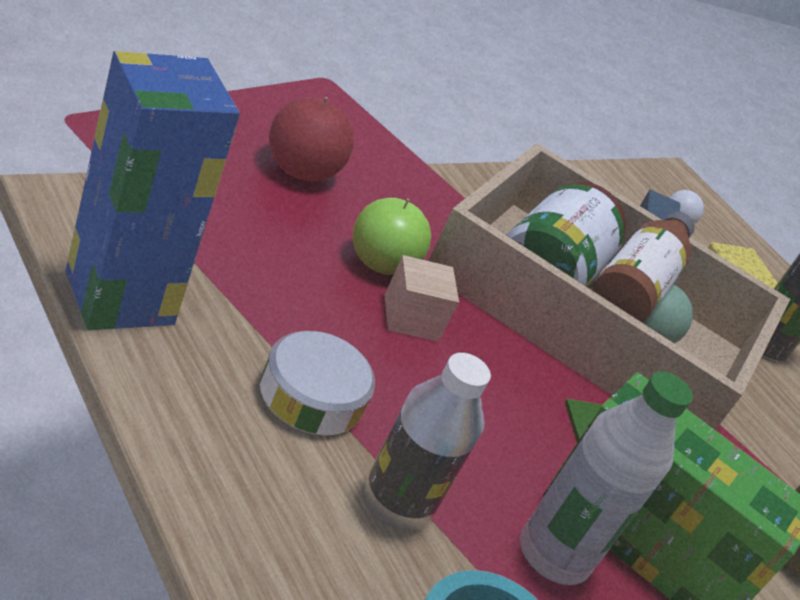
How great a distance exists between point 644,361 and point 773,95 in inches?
113.49

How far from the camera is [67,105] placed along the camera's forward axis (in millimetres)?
2183

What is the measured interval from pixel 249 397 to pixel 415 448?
159mm

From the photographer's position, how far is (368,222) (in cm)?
99.3

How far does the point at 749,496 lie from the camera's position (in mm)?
800

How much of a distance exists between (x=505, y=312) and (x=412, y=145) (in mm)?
1551

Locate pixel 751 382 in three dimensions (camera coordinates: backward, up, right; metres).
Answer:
(-1.109, -0.082, 0.350)

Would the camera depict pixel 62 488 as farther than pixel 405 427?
Yes

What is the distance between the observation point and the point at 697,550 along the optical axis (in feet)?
2.673

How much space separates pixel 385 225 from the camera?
3.234 ft

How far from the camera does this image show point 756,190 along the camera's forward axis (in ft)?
9.855

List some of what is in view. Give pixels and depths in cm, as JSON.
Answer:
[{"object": "box", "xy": [148, 188], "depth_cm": 77.2}, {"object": "jar", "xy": [574, 230], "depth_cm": 102.4}]

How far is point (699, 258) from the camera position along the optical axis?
112.2cm

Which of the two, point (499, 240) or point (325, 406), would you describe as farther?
point (499, 240)

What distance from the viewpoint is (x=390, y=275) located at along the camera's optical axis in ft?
3.382

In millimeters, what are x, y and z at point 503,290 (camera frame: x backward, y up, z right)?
(-1022, 9, 95)

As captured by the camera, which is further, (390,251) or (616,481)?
(390,251)

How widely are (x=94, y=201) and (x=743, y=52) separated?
3.389 meters
